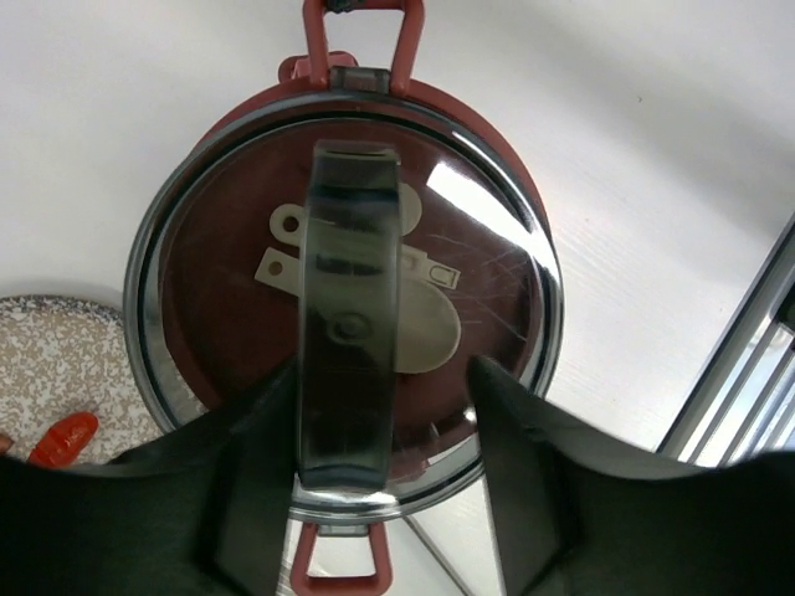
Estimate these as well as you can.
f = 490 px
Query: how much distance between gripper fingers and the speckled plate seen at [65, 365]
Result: 34.5cm
